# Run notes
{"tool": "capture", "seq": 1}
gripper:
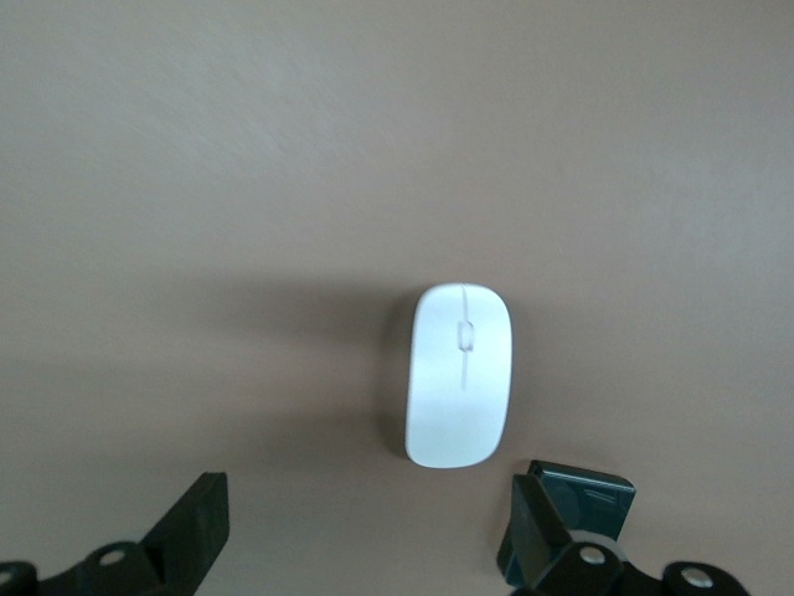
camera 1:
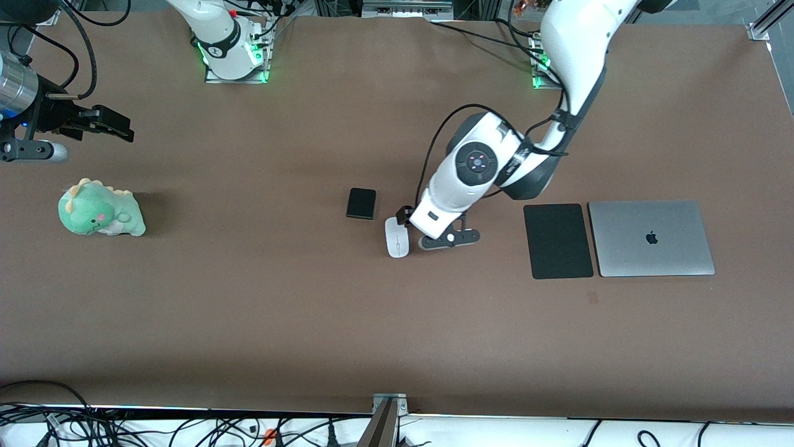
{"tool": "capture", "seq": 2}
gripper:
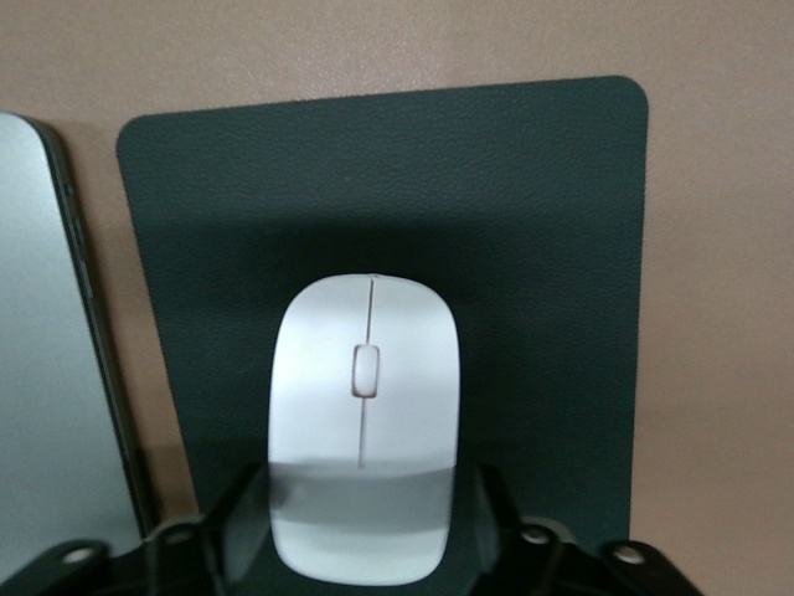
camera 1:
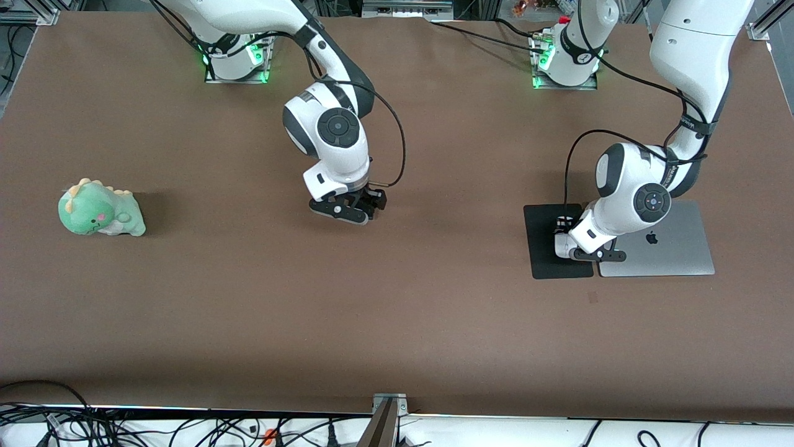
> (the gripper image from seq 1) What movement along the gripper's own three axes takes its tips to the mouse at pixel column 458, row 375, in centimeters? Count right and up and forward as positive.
+4.2, +1.3, +10.7
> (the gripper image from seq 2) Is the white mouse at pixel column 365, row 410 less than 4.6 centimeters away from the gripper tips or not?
Yep
